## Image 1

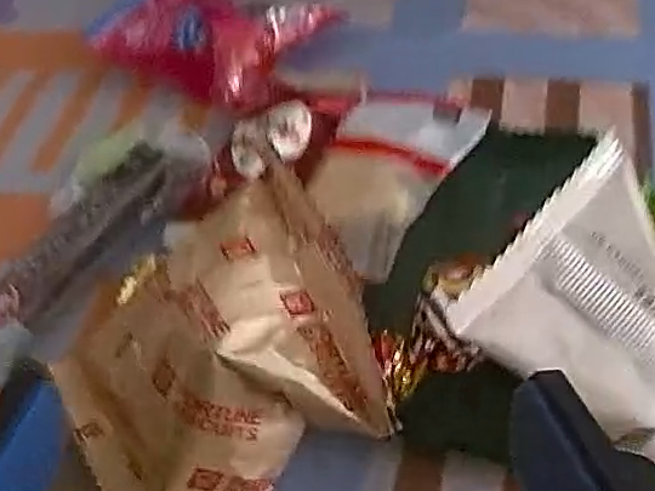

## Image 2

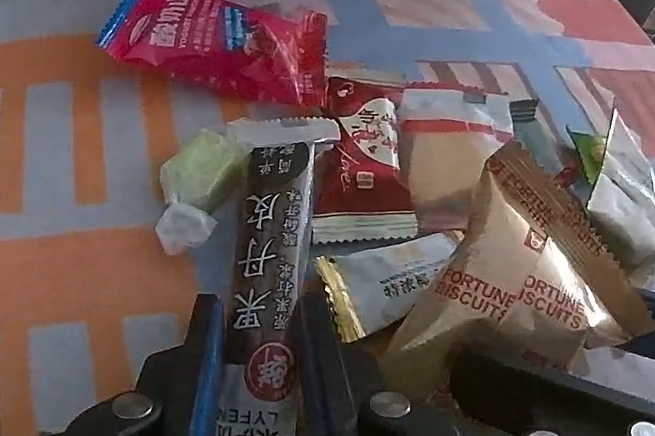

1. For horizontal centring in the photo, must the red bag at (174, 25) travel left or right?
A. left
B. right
B
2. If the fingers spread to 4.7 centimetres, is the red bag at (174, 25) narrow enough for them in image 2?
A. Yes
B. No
A
